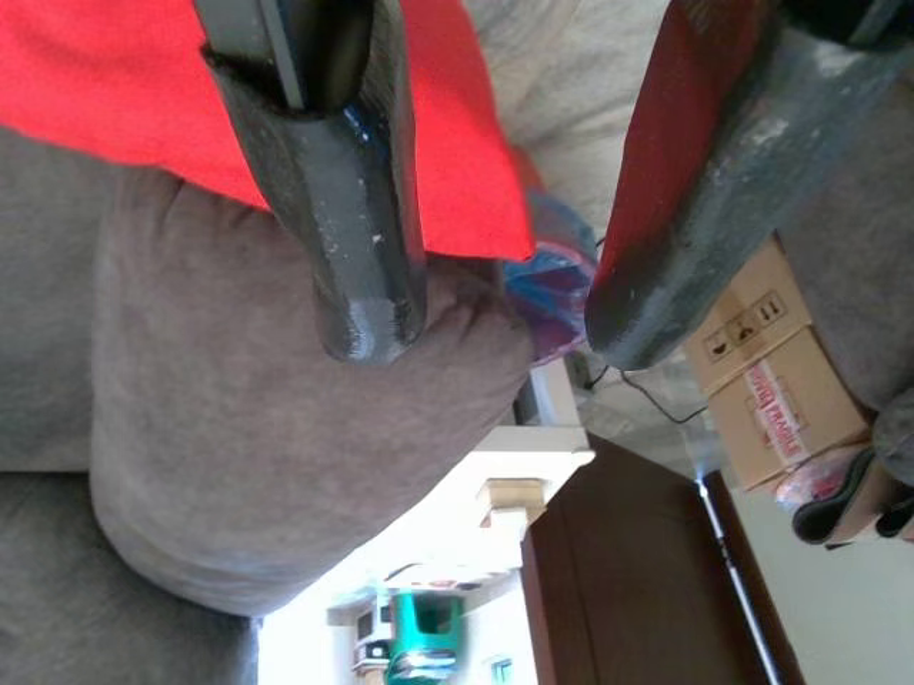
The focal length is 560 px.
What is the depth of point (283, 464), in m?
0.359
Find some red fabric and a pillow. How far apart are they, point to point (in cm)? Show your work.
Red fabric: pixel (106, 79), depth: about 20.6 cm
Pillow: pixel (252, 455), depth: about 35.6 cm
Gap across the image: about 16.8 cm
Depth gap = 35.6 - 20.6 = 15.0 cm
Total distance = sqrt(gap across the image^2 + depth gap^2) = sqrt(16.8^2 + 15.0^2) = 22.5 cm
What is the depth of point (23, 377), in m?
0.459
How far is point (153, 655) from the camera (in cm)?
61.6
